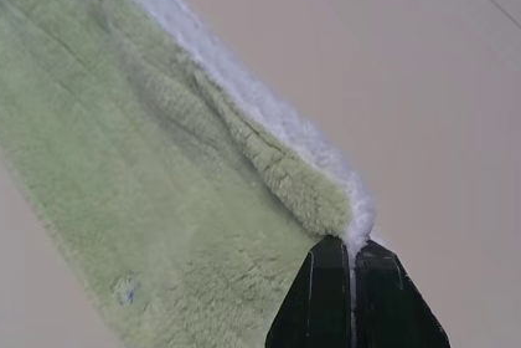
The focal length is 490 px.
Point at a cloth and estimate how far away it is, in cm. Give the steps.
Position in the image: (185, 192)
Edge pixels: (32, 203), (215, 39)
Size in the image = sqrt((215 - 32)**2 + (203 - 39)**2) = 246 px
Physical size ~ 9.7 cm
Distance from the camera = focal length * physical size / size in the image = 490 * 9.7 / 246 = 19.3 cm
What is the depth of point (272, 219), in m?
0.166
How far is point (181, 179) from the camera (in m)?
0.181
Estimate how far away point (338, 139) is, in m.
0.240
